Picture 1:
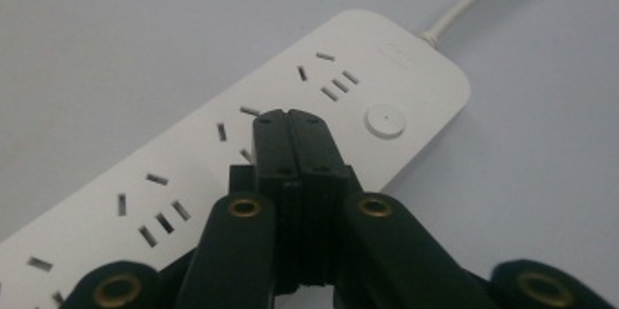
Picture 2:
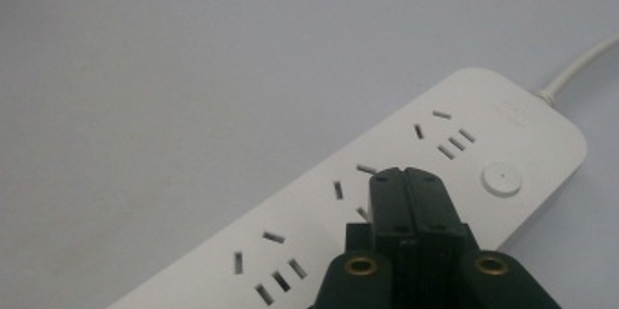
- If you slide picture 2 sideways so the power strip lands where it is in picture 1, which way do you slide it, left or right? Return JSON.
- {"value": "left"}
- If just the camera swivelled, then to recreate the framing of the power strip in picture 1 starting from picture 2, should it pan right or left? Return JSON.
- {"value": "right"}
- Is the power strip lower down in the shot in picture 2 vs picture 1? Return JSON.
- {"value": "yes"}
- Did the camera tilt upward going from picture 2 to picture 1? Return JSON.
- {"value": "no"}
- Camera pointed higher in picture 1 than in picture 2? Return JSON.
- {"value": "no"}
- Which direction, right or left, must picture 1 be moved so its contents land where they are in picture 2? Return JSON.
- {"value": "right"}
